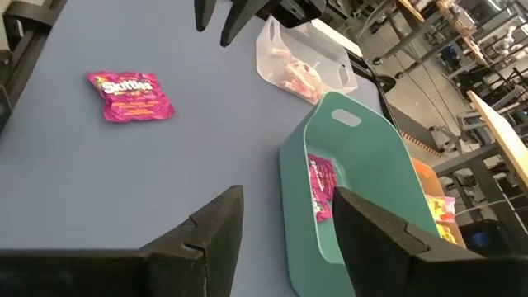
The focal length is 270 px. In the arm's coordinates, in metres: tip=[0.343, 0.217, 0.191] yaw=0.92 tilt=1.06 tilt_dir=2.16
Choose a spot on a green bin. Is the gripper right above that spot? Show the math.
Green bin: pixel (343, 133)
Going straight down, the gripper lands at: (169, 276)
Offset right in the picture ≈ 0.225 m
Offset up in the picture ≈ 0.230 m
Picture right, in the arm's axes = (cos(yaw), sin(yaw)) = (cos(0.92), sin(0.92)) = (0.606, 0.796)
Picture up, in the arm's axes = (-sin(yaw), cos(yaw)) = (-0.796, 0.606)
Move = offset right × picture right + offset up × picture up = 0.225 × (0.606, 0.796) + 0.230 × (-0.796, 0.606) = (-0.047, 0.318) m
Target = tip + move = (0.343, 0.217) + (-0.047, 0.318) = (0.296, 0.535) m
Distance to move = √((-0.047)² + 0.318²) = 0.321 m
Lined up (within 0.02 m)? 0.321 ≥ 0.02, so no
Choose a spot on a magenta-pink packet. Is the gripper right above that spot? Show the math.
Magenta-pink packet: pixel (138, 102)
Going straight down, the gripper lands at: (169, 276)
Offset right in the picture ≈ -0.077 m
Offset up in the picture ≈ 0.177 m
Picture right, in the arm's axes = (cos(yaw), sin(yaw)) = (cos(0.92), sin(0.92)) = (0.606, 0.796)
Picture up, in the arm's axes = (-sin(yaw), cos(yaw)) = (-0.796, 0.606)
Move = offset right × picture right + offset up × picture up = -0.077 × (0.606, 0.796) + 0.177 × (-0.796, 0.606) = (-0.188, 0.046) m
Target = tip + move = (0.343, 0.217) + (-0.188, 0.046) = (0.155, 0.263) m
Distance to move = √((-0.188)² + 0.046²) = 0.194 m
Lined up (within 0.02 m)? 0.194 ≥ 0.02, so no
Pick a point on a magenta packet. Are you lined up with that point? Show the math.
Magenta packet: pixel (322, 206)
Going straight down, the gripper lands at: (169, 276)
Offset right in the picture ≈ 0.207 m
Offset up in the picture ≈ 0.118 m
Picture right, in the arm's axes = (cos(yaw), sin(yaw)) = (cos(0.92), sin(0.92)) = (0.606, 0.796)
Picture up, in the arm's axes = (-sin(yaw), cos(yaw)) = (-0.796, 0.606)
Move = offset right × picture right + offset up × picture up = 0.207 × (0.606, 0.796) + 0.118 × (-0.796, 0.606) = (0.032, 0.236) m
Target = tip + move = (0.343, 0.217) + (0.032, 0.236) = (0.375, 0.453) m
Distance to move = √(0.032² + 0.236²) = 0.238 m
Lined up (within 0.02 m)? 0.238 ≥ 0.02, so no
